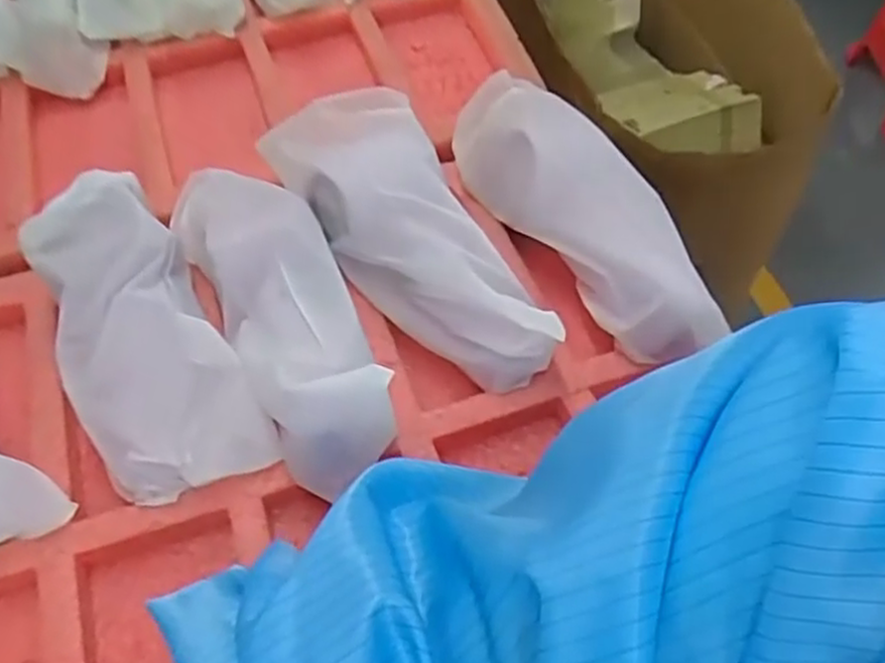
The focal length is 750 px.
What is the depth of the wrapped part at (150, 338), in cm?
35.1
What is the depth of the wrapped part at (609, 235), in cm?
40.5
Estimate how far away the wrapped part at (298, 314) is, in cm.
36.5
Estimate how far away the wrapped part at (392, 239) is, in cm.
38.4
